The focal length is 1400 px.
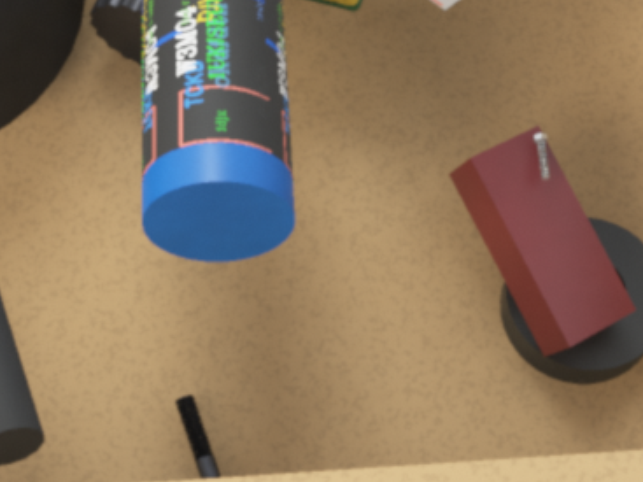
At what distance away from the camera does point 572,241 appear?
53.1cm

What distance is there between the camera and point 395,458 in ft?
1.798

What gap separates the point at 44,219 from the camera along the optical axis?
0.587m

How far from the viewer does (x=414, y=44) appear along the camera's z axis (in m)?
0.621

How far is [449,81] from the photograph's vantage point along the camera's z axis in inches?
24.18

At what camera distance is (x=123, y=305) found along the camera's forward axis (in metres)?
0.572

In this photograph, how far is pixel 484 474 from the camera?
1.234 ft

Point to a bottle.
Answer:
(214,76)

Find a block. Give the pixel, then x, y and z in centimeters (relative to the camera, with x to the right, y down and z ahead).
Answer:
(542, 242), at (8.4, 0.1, 52.7)

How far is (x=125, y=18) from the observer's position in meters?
0.582
